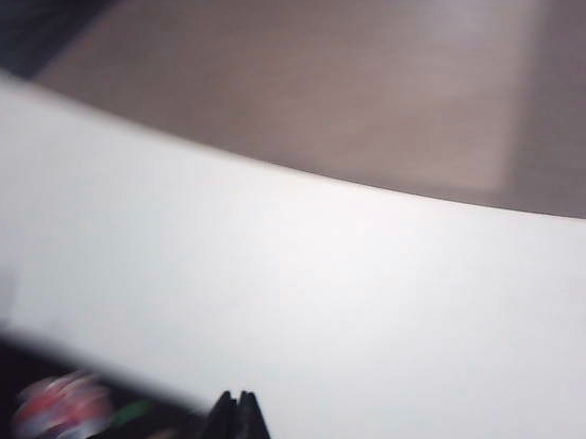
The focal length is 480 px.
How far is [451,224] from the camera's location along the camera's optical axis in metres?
0.381

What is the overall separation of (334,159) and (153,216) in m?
1.008

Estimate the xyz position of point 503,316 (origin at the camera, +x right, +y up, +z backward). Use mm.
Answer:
(145, -67, -335)

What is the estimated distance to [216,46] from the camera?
1.648 metres

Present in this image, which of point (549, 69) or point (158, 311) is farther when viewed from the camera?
point (549, 69)

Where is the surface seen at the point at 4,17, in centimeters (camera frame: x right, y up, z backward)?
(-84.7, 59.4, -142.0)

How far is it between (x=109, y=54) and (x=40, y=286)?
146.9cm

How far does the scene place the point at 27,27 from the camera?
1498 mm

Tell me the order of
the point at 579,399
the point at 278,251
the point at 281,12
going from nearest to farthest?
1. the point at 579,399
2. the point at 278,251
3. the point at 281,12

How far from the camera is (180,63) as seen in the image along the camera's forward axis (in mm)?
1598

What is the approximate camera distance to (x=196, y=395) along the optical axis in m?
0.306

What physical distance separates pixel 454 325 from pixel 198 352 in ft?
0.573

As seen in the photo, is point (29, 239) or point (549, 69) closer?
point (29, 239)

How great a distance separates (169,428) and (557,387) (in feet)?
0.783

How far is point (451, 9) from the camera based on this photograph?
1743 millimetres

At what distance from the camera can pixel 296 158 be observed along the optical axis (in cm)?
136.0

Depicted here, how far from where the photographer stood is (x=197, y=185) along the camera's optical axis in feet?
1.328

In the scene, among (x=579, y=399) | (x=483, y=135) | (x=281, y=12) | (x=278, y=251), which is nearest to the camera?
(x=579, y=399)

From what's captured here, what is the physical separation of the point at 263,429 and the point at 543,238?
1.147ft

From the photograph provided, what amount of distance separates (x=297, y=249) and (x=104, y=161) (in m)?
0.190

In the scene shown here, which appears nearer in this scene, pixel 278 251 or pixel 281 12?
pixel 278 251

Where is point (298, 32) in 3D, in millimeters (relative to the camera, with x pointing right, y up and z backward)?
(18, 646, -1684)

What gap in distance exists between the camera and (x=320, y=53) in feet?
5.311
